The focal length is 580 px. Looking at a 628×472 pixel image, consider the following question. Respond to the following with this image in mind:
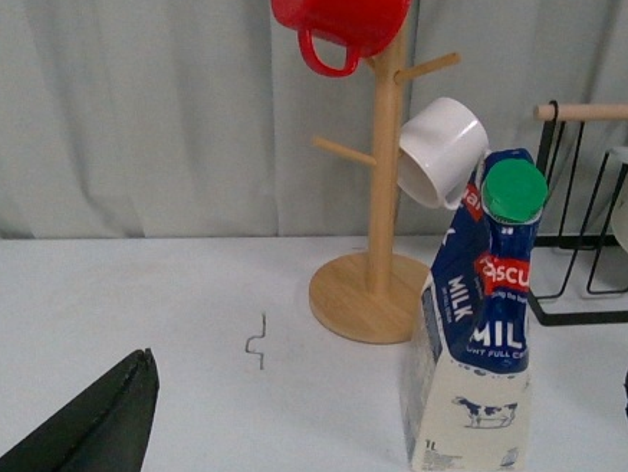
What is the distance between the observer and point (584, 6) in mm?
479

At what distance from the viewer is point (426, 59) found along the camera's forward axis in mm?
487

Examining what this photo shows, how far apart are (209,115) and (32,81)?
149 millimetres

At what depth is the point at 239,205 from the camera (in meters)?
0.583

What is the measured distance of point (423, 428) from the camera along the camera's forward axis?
1.136ft

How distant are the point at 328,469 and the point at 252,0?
14.12 inches

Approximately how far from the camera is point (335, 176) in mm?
557

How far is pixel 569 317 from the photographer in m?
0.489

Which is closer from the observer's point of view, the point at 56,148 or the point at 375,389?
the point at 375,389

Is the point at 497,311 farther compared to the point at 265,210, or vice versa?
the point at 265,210

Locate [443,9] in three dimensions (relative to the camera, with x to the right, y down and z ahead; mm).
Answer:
(105, -184, 461)

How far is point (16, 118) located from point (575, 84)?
1.654 feet

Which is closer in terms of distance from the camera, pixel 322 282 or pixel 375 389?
pixel 375 389

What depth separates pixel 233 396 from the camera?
428mm

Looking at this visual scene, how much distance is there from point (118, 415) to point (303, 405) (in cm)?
35.0

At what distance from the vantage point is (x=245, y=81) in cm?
50.0

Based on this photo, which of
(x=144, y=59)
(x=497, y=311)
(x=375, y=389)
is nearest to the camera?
(x=497, y=311)

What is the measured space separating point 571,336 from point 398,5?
0.309 m

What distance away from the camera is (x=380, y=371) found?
44.8cm

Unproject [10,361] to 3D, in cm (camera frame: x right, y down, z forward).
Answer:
(-24.3, 10.1, 46.3)

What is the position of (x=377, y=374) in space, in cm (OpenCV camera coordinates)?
(4.9, 10.8, 44.5)

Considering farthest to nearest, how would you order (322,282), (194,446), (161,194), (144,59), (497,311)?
(161,194)
(322,282)
(144,59)
(194,446)
(497,311)

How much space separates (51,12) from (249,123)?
0.182 m
